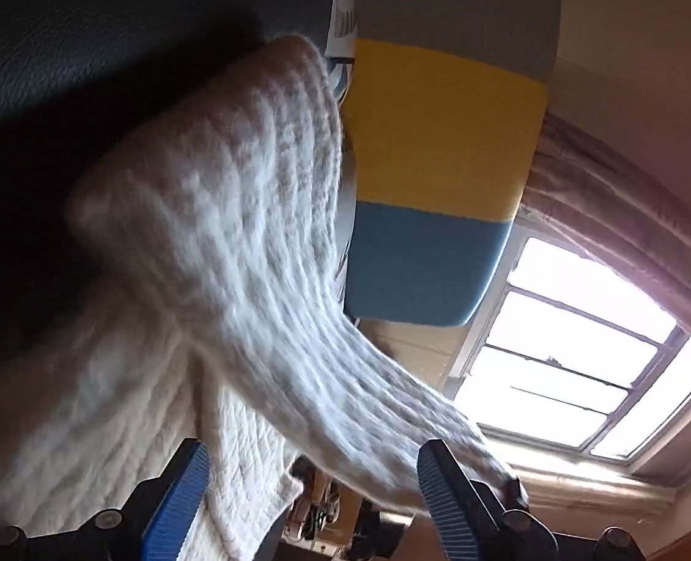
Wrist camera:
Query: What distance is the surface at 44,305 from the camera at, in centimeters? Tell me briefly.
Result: The camera is 8.7 centimetres from the surface at 44,305.
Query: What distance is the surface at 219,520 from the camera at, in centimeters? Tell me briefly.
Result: The camera is 22.8 centimetres from the surface at 219,520.
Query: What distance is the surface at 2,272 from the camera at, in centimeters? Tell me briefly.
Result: The camera is 7.1 centimetres from the surface at 2,272.
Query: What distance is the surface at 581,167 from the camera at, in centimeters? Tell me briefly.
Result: The camera is 86.5 centimetres from the surface at 581,167.
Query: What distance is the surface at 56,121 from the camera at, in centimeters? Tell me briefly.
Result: The camera is 7.7 centimetres from the surface at 56,121.
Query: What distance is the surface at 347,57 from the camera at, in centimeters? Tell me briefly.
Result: The camera is 57.9 centimetres from the surface at 347,57.
